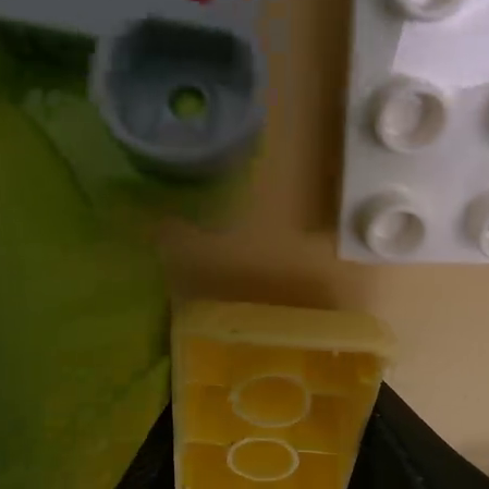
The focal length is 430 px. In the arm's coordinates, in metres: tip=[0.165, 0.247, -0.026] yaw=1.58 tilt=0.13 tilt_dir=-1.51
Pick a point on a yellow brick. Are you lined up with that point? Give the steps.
Yellow brick: pixel (270, 401)
Where the gripper would land: (263, 386)
Error right in the picture ≈ 0.004 m
Error up in the picture ≈ 0.019 m (measured parallel to the ground, though from here the point appears below the landing spot)
Picture right, in the arm's axes = (cos(yaw), sin(yaw)) = (cos(1.58), sin(1.58)) = (-0.009, 1.000)
Picture up, in the arm's axes = (-sin(yaw), cos(yaw)) = (-1.000, -0.009)
Move = error right × picture right + error up × picture up = 0.004 × (-0.009, 1.000) + 0.019 × (-1.000, -0.009) = (-0.019, 0.004) m
Goal = tip + move = (0.165, 0.247) + (-0.019, 0.004) = (0.146, 0.251) m
Length of the move = √((-0.019)² + 0.004²) = 0.019 m
Lined up (within 0.02 m)? 0.019 < 0.02, so yes
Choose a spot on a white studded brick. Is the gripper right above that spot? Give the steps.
White studded brick: pixel (459, 130)
Where the gripper would land: (263, 386)
Error right in the picture ≈ 0.029 m
Error up in the picture ≈ 0.060 m
Picture right, in the arm's axes = (cos(yaw), sin(yaw)) = (cos(1.58), sin(1.58)) = (-0.009, 1.000)
Picture up, in the arm's axes = (-sin(yaw), cos(yaw)) = (-1.000, -0.009)
Move = error right × picture right + error up × picture up = 0.029 × (-0.009, 1.000) + 0.060 × (-1.000, -0.009) = (-0.060, 0.028) m
Goal = tip + move = (0.165, 0.247) + (-0.060, 0.028) = (0.105, 0.275) m
Length of the move = √((-0.060)² + 0.028²) = 0.066 m
Lined up (within 0.02 m)? 0.066 ≥ 0.02, so no
